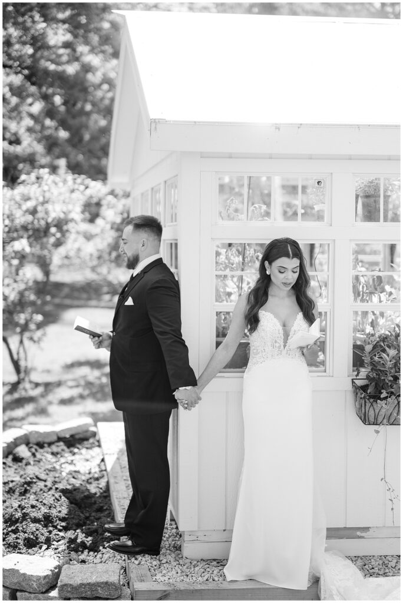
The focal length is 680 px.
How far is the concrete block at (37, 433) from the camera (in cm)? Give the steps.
Endpoints: (22, 427), (57, 439)
Real span: about 39.3 cm
Apparent span = sqrt((57 - 22)^2 + (439 - 427)^2) = 37 px
Depth = focal length * real span / apparent span = 680 * 39.3 / 37 = 722.3 cm
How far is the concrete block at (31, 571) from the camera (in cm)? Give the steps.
Endpoints: (2, 571), (59, 575)
Real span: about 33.8 cm
Apparent span = sqrt((59 - 2)^2 + (575 - 571)^2) = 57 px
Depth = focal length * real span / apparent span = 680 * 33.8 / 57 = 403.2 cm
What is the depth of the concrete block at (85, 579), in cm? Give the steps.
Endpoints: (58, 581), (120, 581)
Real span: about 35.1 cm
Apparent span = 120 - 58 = 62 px
Depth = focal length * real span / apparent span = 680 * 35.1 / 62 = 385.0 cm
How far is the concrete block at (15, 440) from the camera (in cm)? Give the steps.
Endpoints: (7, 429), (7, 456)
Real span: about 27.0 cm
Apparent span = 456 - 429 = 27 px
Depth = focal length * real span / apparent span = 680 * 27.0 / 27 = 680.0 cm
